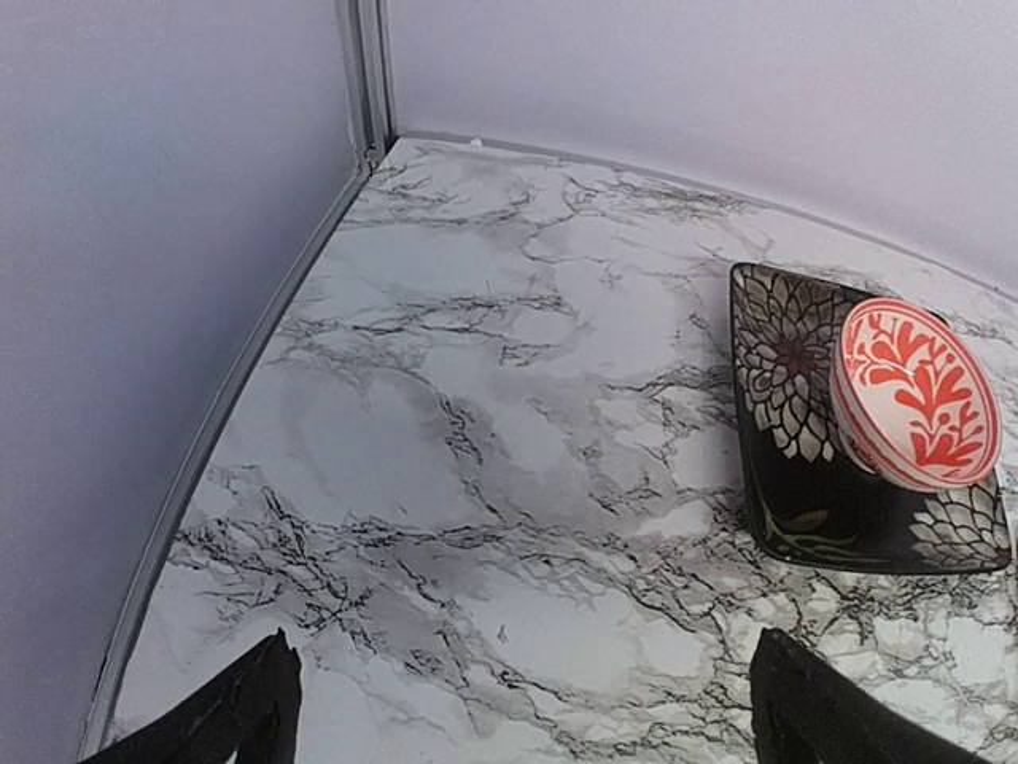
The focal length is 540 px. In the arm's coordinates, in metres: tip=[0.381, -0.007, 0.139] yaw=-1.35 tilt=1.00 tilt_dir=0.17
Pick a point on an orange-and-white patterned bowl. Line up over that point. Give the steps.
Orange-and-white patterned bowl: pixel (916, 414)
Spot straight below the gripper: (504, 687)
Error right in the image ≈ 0.244 m
Error up in the image ≈ 0.122 m
Image right, in the arm's axes = (cos(yaw), sin(yaw)) = (cos(-1.35), sin(-1.35)) = (0.219, -0.976)
Image up, in the arm's axes = (-sin(yaw), cos(yaw)) = (0.976, 0.219)
Move = error right × image right + error up × image up = 0.244 × (0.219, -0.976) + 0.122 × (0.976, 0.219) = (0.173, -0.211) m
Target = tip + move = (0.381, -0.007) + (0.173, -0.211) = (0.554, -0.218) m
Distance to move = √(0.173² + (-0.211)²) = 0.273 m
Already lined up (within 0.02 m)? 0.273 ≥ 0.02, so no
